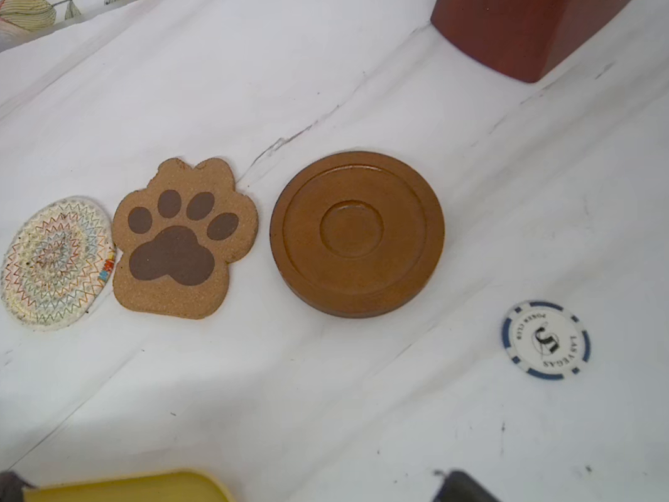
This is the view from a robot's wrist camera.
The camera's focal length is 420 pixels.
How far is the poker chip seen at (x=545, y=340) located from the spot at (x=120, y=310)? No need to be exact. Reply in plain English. Close to 27 cm.
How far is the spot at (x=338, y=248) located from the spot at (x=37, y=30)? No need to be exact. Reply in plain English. Close to 43 cm.
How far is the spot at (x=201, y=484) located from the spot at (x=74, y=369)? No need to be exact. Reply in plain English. Close to 12 cm.
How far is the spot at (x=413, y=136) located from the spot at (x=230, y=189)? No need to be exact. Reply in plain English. Close to 13 cm.
